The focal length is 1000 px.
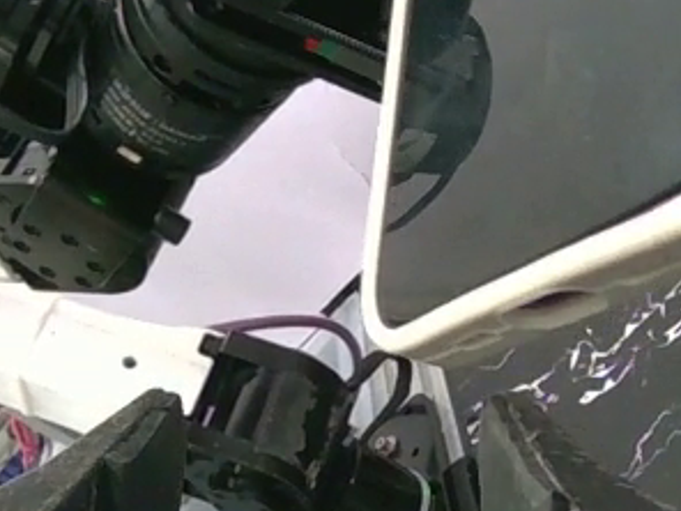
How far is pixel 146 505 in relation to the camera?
0.119 m

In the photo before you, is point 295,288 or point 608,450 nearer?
point 608,450

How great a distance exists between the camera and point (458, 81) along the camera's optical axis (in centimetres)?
12.9

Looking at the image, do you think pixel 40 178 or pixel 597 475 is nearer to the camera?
pixel 597 475

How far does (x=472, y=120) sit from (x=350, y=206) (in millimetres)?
642

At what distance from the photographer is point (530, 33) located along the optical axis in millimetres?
116

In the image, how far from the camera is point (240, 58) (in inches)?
9.67

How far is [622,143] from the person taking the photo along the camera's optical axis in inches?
3.68

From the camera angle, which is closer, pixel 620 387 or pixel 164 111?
pixel 164 111

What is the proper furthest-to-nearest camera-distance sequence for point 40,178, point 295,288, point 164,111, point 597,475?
point 295,288, point 40,178, point 164,111, point 597,475

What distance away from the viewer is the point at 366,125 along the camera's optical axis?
2.400 ft

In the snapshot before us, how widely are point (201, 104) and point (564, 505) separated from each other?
19.7cm

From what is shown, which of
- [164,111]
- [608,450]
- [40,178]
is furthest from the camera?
[608,450]

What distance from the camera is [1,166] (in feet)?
1.068

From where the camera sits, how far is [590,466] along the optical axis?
10.5cm

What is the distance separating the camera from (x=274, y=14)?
0.641 ft

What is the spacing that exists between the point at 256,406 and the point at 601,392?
0.547ft

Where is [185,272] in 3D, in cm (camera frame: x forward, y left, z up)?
(78.0, 11.9, -1.4)

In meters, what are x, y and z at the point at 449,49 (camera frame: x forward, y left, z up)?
(0.134, -0.015, 0.028)

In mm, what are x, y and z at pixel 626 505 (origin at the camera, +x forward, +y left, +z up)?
(93, -27, -24)

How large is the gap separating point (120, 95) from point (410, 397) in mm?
390

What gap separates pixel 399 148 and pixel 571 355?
0.401 m

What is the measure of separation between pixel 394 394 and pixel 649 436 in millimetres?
227
